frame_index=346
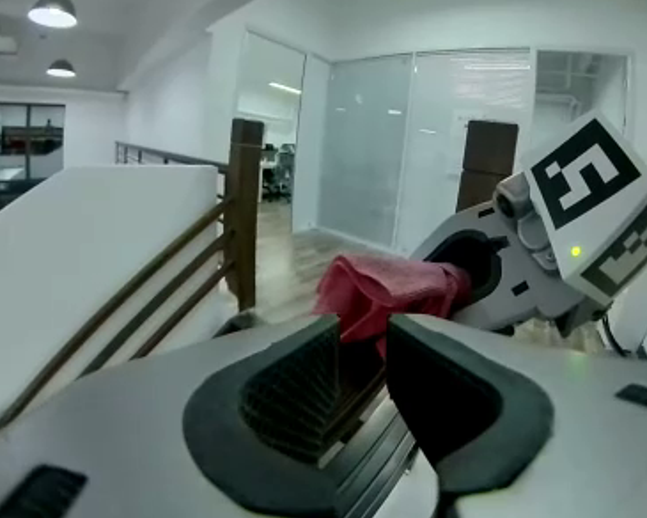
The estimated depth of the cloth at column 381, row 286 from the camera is 0.18 meters.
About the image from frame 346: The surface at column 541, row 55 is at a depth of 1.53 meters.
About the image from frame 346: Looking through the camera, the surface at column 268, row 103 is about 3.01 meters away.
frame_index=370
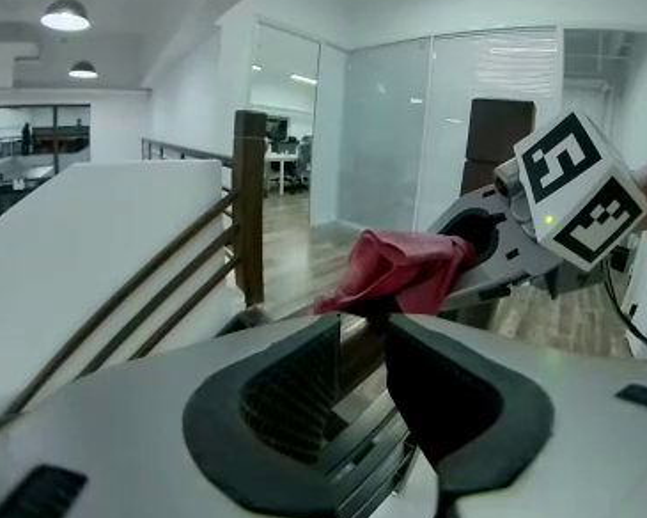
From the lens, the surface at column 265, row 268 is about 2.61 meters away.
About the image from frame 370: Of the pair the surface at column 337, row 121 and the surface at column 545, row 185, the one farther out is the surface at column 337, row 121.
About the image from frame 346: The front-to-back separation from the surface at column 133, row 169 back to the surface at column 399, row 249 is 1.91 meters.
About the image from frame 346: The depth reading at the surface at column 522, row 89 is 1.76 meters.
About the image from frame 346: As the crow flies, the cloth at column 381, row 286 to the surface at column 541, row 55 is 3.07 meters.
